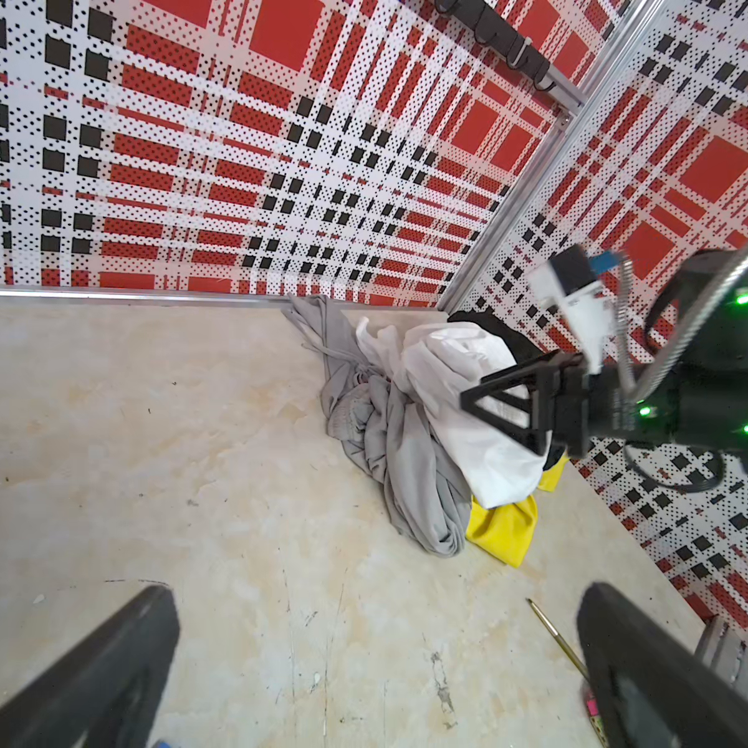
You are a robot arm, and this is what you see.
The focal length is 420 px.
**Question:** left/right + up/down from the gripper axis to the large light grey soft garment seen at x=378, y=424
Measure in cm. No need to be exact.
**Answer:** 1 right, then 21 down

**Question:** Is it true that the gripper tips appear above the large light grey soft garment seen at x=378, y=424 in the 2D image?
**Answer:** no

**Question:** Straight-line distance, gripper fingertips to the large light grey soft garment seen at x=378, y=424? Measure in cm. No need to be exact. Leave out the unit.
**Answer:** 45

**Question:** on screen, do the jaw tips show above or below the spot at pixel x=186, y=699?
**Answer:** above

